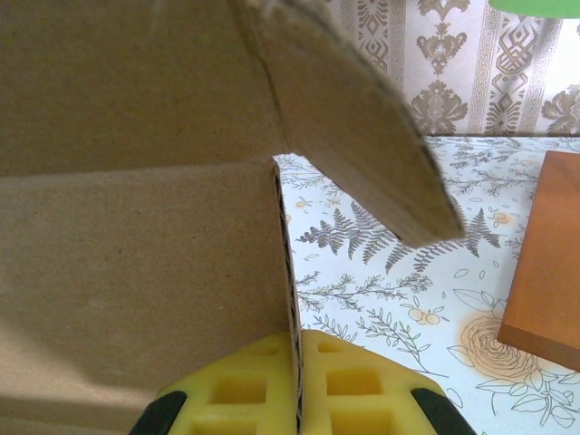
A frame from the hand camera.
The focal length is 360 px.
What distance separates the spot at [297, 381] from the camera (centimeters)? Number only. 6.5
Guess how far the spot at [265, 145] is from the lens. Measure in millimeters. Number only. 60
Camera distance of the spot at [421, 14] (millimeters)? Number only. 358
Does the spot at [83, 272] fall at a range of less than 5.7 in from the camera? yes
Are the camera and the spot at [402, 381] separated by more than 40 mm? yes
